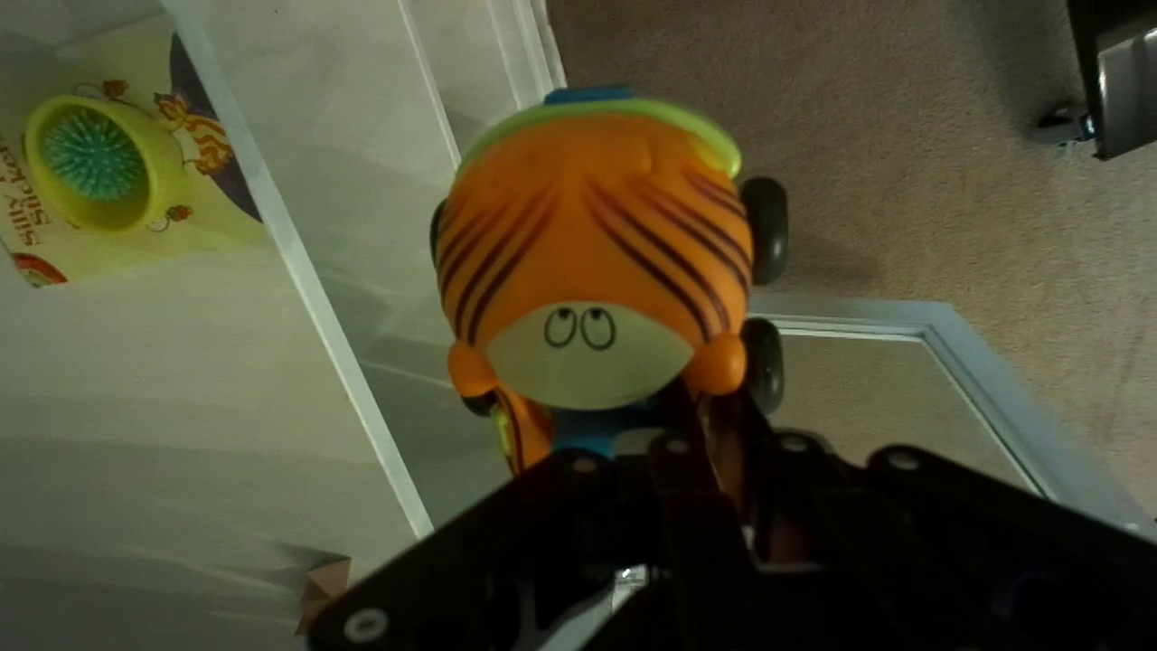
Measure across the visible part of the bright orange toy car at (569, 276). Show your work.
Actual span ~ 8.6 cm
Opposite edges: (441, 295), (784, 245)
Span in pixels = sqrt((784 - 441)**2 + (295 - 245)**2) = 347 px
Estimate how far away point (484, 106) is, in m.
0.841
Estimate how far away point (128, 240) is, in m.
0.336
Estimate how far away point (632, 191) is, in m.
0.140
